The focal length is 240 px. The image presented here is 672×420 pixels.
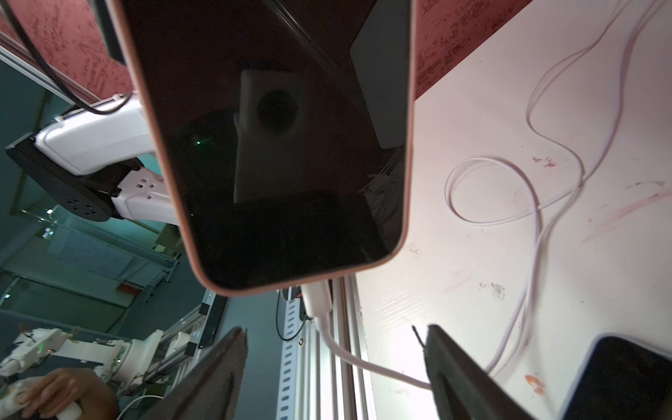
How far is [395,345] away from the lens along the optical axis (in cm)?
28.0

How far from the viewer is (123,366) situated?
0.73 meters

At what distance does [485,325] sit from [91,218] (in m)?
0.50

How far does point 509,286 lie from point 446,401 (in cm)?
20.7

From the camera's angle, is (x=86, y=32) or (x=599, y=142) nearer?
(x=599, y=142)

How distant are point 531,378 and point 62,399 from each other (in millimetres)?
929

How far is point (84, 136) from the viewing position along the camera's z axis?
25.7cm

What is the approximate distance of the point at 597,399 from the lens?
160 mm

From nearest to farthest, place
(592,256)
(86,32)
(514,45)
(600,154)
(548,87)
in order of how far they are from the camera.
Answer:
(592,256) < (600,154) < (548,87) < (514,45) < (86,32)

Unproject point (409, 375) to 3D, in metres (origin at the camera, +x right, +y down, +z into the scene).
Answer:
(0.085, 0.172, 0.254)

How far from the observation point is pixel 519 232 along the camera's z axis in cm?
25.0

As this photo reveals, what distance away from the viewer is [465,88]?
42.4 cm

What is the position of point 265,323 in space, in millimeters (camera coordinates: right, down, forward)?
(-135, 225, 481)

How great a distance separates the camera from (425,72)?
0.55 metres

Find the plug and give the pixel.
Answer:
[315,296]

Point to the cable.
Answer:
(349,359)

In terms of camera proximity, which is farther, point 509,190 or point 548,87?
point 548,87

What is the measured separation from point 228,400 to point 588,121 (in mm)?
392

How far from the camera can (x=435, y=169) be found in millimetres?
376
